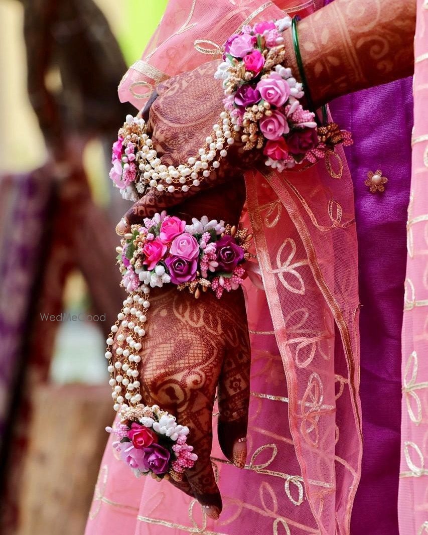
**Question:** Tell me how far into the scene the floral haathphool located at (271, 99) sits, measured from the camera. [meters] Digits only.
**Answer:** 0.517

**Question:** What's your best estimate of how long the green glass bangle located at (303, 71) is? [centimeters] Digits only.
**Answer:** 6.6

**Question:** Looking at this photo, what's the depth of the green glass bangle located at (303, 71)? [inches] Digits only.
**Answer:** 20.7

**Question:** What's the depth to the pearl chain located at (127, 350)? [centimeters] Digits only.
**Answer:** 54.3

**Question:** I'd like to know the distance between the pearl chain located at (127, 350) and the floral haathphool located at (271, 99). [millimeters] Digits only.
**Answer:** 175

